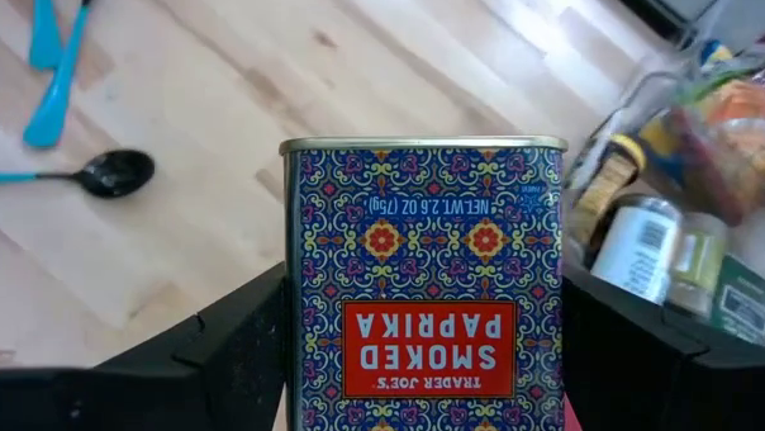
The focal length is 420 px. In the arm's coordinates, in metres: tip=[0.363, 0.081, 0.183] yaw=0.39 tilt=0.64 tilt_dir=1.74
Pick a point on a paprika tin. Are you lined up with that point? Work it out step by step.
Paprika tin: pixel (423, 290)
Spot straight below the gripper: (424, 283)
Offset right in the picture ≈ -0.006 m
Offset up in the picture ≈ -0.004 m
Picture right, in the arm's axes = (cos(yaw), sin(yaw)) = (cos(0.39), sin(0.39)) = (0.925, 0.380)
Picture up, in the arm's axes = (-sin(yaw), cos(yaw)) = (-0.380, 0.925)
Move = offset right · picture right + offset up · picture up = -0.006 · (0.925, 0.380) + (-0.004) · (-0.380, 0.925) = (-0.004, -0.006) m
Goal = tip + move = (0.363, 0.081) + (-0.004, -0.006) = (0.359, 0.075) m
Distance to move = √((-0.004)² + (-0.006)²) = 0.007 m
Lined up (within 0.02 m)? 0.007 < 0.02, so yes
